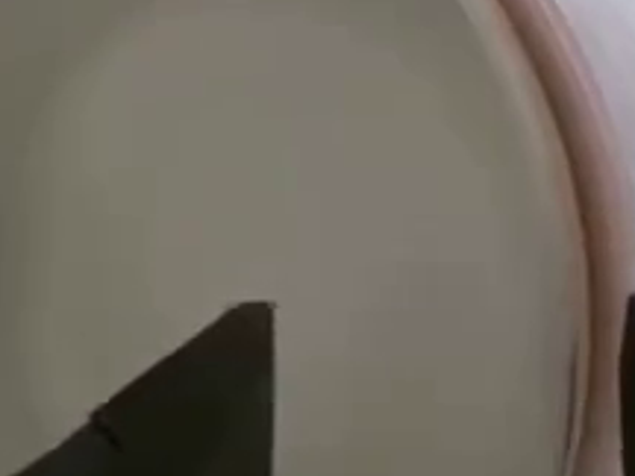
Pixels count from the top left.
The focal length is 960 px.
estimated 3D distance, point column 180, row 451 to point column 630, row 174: 16 centimetres
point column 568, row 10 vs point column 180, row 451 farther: point column 568, row 10
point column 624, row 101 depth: 21 centimetres
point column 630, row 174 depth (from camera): 21 centimetres
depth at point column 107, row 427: 7 centimetres
